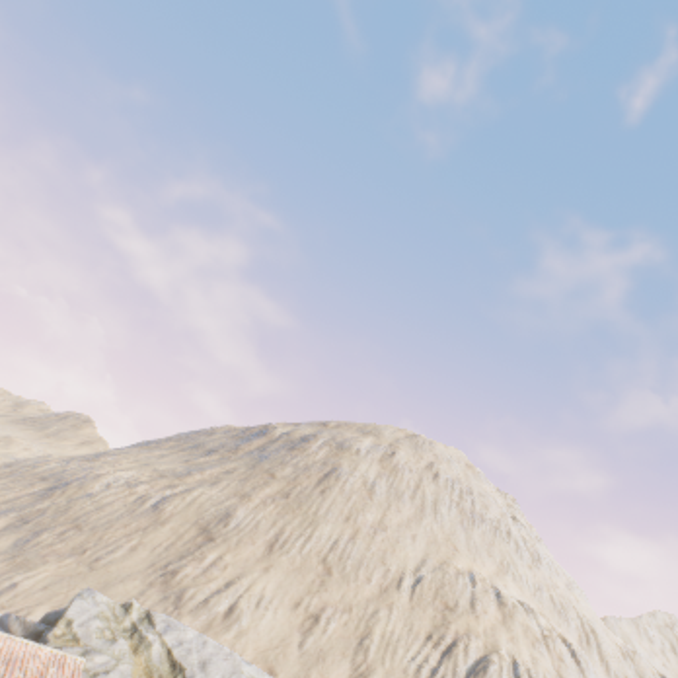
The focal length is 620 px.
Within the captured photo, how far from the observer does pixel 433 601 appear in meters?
61.0

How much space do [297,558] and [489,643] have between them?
2189cm

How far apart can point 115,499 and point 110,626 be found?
41.5 meters

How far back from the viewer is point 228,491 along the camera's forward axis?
76.5 m

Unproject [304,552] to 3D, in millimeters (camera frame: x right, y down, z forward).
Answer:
(-3545, 23572, 65290)

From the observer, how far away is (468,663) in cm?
5050

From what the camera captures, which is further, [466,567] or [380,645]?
[466,567]

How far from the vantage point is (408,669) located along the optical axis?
49.4 metres

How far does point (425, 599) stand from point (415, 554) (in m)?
10.1

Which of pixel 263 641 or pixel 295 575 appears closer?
pixel 263 641

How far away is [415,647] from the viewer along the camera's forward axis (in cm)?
5270

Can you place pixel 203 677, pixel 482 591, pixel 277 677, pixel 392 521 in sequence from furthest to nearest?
pixel 392 521
pixel 482 591
pixel 277 677
pixel 203 677

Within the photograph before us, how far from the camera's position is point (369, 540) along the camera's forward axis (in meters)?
70.3

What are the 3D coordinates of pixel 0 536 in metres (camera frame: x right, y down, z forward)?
(-32.72, 20.52, 64.96)

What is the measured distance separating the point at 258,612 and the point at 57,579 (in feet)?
57.7

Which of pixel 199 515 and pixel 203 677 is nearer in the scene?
pixel 203 677

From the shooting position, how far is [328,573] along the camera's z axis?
2462 inches

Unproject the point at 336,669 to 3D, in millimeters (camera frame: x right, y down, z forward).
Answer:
(-334, 27826, 48452)

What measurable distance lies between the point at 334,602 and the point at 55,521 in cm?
3096

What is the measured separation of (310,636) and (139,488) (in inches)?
1301

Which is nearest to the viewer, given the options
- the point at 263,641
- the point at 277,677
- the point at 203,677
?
the point at 203,677

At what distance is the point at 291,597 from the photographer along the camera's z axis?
57.6m

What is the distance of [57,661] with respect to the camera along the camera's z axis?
24.4 metres
